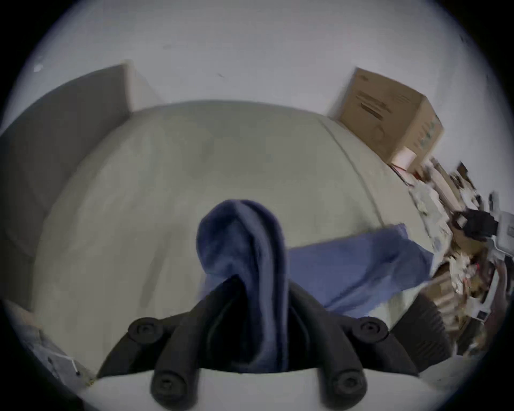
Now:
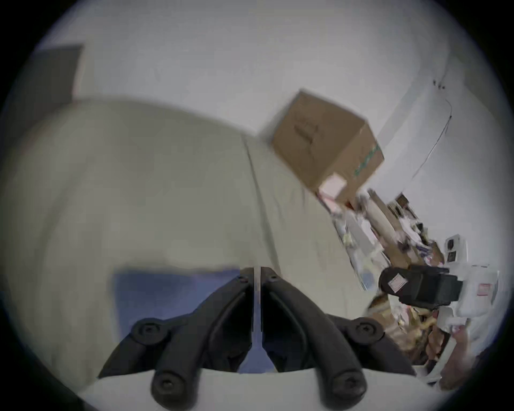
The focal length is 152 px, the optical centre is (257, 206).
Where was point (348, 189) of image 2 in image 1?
[416, 160]
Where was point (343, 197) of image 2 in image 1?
[412, 167]
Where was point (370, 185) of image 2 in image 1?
[433, 155]
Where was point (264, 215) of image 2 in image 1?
[366, 189]
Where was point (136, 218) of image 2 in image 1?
[287, 199]
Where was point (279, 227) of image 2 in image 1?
[378, 198]
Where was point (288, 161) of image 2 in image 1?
[361, 137]
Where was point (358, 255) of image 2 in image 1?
[430, 221]
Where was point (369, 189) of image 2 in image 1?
[432, 159]
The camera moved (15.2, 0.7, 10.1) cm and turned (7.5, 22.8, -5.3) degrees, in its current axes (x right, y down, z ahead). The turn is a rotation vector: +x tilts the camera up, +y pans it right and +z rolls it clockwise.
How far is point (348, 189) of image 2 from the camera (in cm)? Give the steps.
Same point in image 1: (416, 160)
Lens distortion: too large to triangulate
Depth by eye ~ 94.4 cm
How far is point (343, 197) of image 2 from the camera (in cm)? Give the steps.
Same point in image 1: (412, 167)
Lens distortion: too large to triangulate
Depth by eye ~ 100.0 cm
